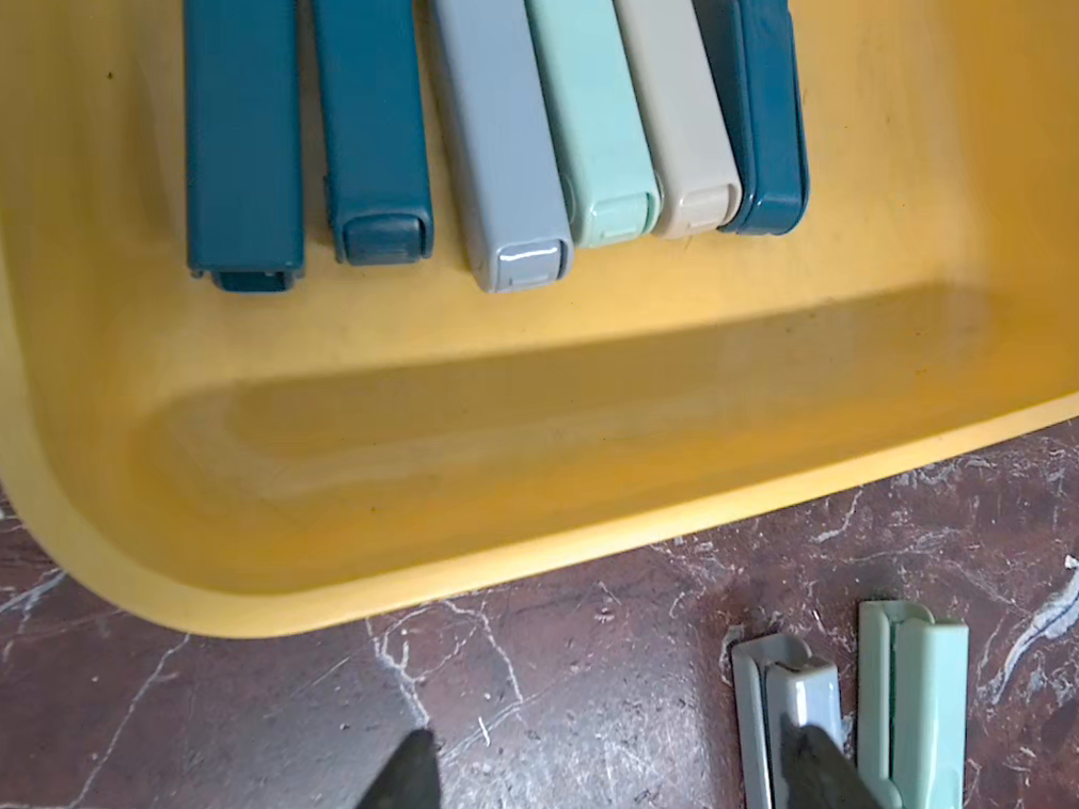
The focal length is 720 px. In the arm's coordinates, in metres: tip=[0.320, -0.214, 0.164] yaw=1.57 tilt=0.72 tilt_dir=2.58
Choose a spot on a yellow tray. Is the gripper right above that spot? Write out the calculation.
Yellow tray: at (348, 448)
Where the gripper would land: (415, 578)
Error right in the image ≈ -0.022 m
Error up in the image ≈ 0.038 m
Image right, in the arm's axes = (cos(yaw), sin(yaw)) = (cos(1.57), sin(1.57)) = (0.001, 1.000)
Image up, in the arm's axes = (-sin(yaw), cos(yaw)) = (-1.000, 0.001)
Move = error right * image right + error up * image up = -0.022 * (0.001, 1.000) + 0.038 * (-1.000, 0.001) = (-0.038, -0.022) m
New position = tip + move = (0.320, -0.214) + (-0.038, -0.022) = (0.282, -0.236) m
Distance to move = sqrt((-0.038)^2 + (-0.022)^2) = 0.044 m
Lined up (within 0.02 m)? 0.044 >= 0.02, so no
